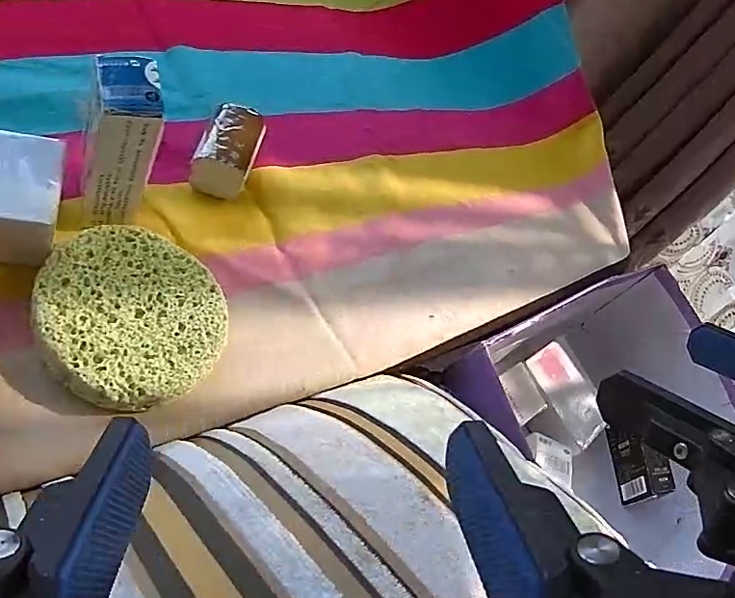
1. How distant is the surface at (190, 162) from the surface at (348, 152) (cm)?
10.9 cm or so.
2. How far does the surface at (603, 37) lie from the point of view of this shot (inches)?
It's 35.8 in away.
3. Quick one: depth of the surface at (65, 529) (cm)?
About 7.8 cm.
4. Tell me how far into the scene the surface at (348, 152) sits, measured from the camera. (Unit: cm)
36.3 cm from the camera.
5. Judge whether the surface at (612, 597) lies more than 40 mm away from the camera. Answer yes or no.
yes
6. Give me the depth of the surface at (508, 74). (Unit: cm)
Depth: 51.3 cm.
